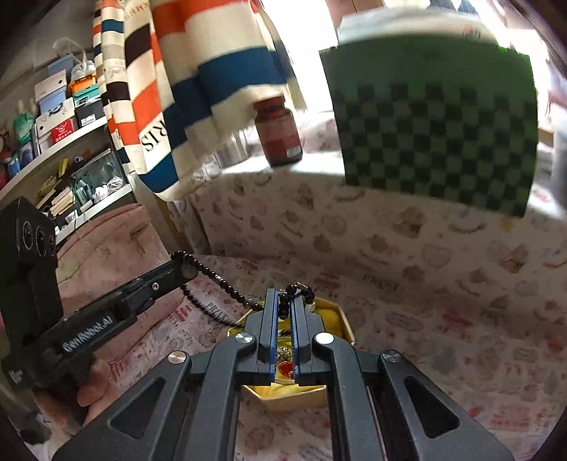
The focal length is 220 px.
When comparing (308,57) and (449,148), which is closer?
(449,148)

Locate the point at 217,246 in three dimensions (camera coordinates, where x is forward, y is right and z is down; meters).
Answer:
(0.499, -0.157, 0.017)

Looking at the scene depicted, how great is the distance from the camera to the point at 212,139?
0.864ft

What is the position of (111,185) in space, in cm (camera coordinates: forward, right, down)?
(91.7, -96.7, -30.6)

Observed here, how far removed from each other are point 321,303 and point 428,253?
0.130 m

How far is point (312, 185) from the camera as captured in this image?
0.254 m

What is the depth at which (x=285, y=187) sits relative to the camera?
11.21 inches

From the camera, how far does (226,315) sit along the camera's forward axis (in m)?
0.272

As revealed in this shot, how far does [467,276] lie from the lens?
173 millimetres

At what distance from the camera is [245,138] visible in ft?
1.290

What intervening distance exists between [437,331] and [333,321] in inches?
4.70

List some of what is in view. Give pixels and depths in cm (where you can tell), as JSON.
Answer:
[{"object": "black bead necklace", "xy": [226, 285]}, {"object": "striped scarf", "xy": [198, 82], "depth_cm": 21.2}, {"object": "pink cushion", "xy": [117, 244], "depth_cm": 23.6}]

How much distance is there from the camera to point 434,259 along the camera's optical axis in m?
0.195

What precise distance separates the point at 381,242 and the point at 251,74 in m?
0.266

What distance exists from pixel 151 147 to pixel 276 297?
414mm

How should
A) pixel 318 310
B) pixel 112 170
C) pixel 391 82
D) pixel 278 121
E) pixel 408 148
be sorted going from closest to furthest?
pixel 391 82 < pixel 408 148 < pixel 318 310 < pixel 278 121 < pixel 112 170

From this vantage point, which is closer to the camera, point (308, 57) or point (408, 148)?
point (408, 148)

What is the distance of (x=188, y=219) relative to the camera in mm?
517
